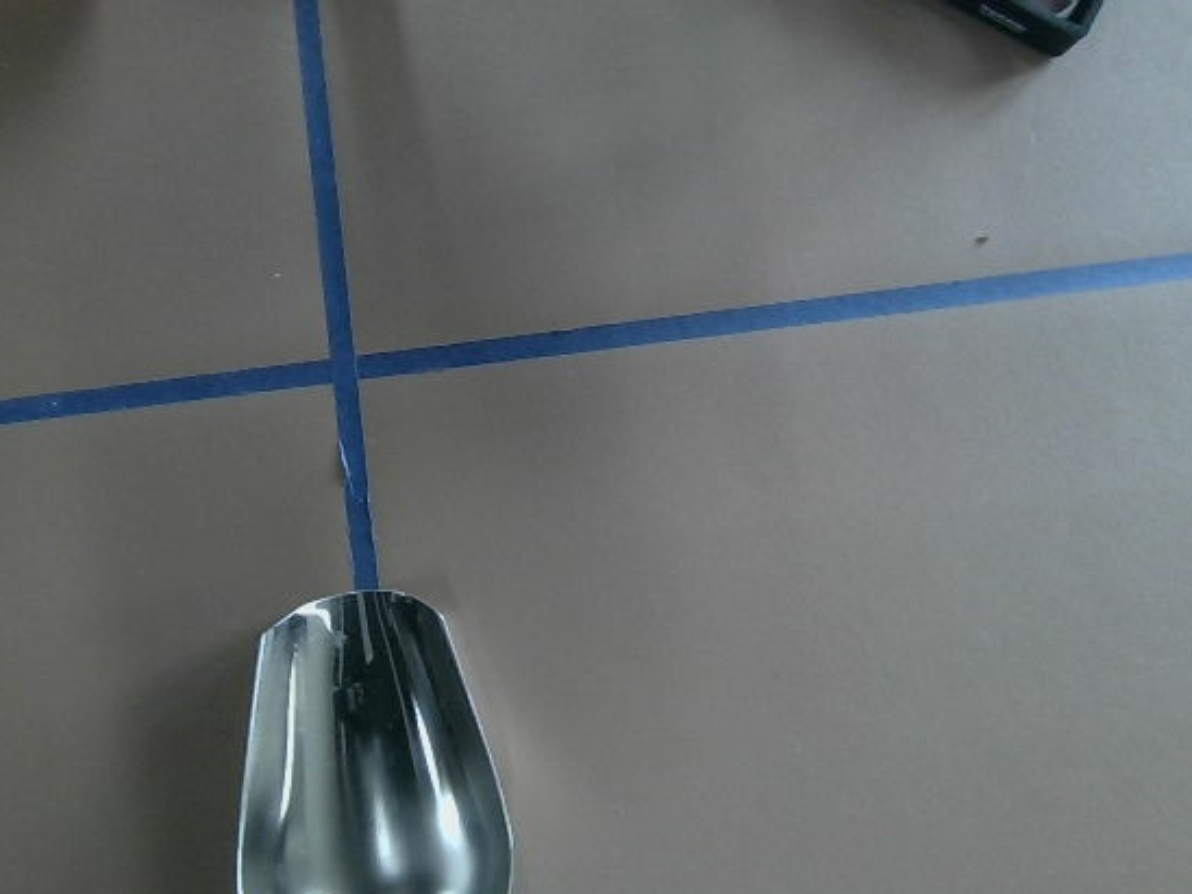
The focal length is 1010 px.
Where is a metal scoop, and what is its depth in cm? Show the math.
Pixel: (375, 849)
Endpoints: (240, 816), (505, 816)
Size in pixels = 505 - 240 = 265 px
Real size ≈ 9.5 cm
Distance from the camera = focal length × real size / size in pixels = 1010 × 9.5 / 265 = 36.2 cm
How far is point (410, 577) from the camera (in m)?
0.398
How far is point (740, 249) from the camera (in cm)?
40.2
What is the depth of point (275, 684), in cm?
37.3
